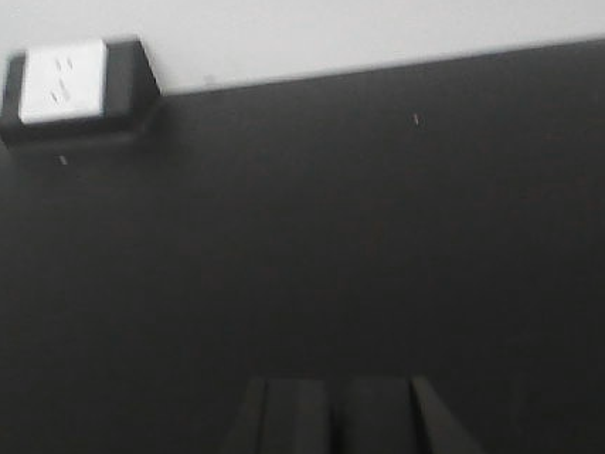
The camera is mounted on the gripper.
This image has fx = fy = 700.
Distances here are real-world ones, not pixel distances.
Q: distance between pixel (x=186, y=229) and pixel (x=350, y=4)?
30.0 cm

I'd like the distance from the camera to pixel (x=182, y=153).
65.2 cm

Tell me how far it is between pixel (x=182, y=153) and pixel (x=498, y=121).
28.5 cm

